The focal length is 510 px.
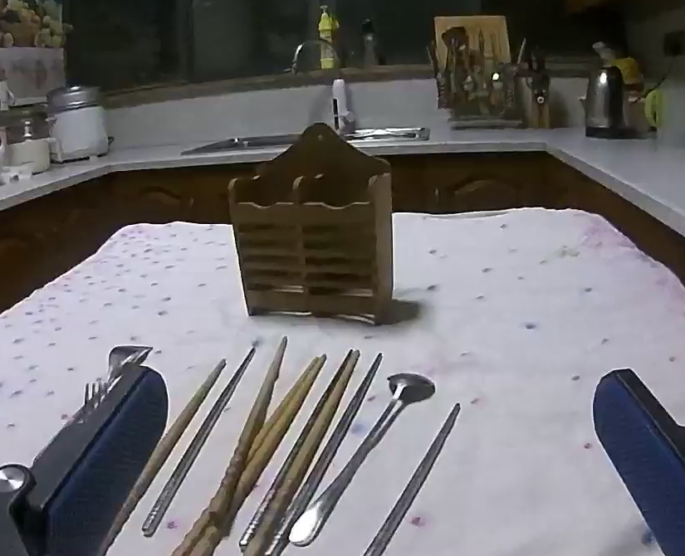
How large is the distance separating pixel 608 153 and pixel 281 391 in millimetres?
1052

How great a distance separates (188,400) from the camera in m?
0.38

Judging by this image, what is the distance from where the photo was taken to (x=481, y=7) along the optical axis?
6.186ft

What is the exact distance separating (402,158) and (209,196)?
63.3cm

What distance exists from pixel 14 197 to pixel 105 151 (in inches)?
32.94

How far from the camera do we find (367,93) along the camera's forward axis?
1.95 m

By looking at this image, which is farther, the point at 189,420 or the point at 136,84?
the point at 136,84

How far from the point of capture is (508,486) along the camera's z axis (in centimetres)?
26.9

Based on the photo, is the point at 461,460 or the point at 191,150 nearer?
the point at 461,460

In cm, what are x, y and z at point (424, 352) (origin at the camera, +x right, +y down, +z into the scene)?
(6.9, 6.4, 43.1)

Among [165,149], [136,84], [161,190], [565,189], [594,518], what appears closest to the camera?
[594,518]

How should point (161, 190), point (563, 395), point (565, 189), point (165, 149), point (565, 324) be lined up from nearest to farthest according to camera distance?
point (563, 395), point (565, 324), point (565, 189), point (161, 190), point (165, 149)

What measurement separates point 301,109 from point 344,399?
5.986 feet

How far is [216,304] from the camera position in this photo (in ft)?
1.82

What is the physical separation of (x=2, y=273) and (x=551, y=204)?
1551 mm

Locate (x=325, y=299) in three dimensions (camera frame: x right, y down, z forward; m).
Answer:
(-0.017, 0.021, 0.506)

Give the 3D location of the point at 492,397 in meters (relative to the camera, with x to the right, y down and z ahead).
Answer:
(0.108, 0.089, 0.355)

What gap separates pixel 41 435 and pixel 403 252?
48.8 centimetres

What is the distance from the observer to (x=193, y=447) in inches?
12.92

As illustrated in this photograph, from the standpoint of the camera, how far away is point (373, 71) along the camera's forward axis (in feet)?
6.27

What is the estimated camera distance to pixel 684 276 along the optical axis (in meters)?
0.57

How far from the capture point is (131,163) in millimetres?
1625
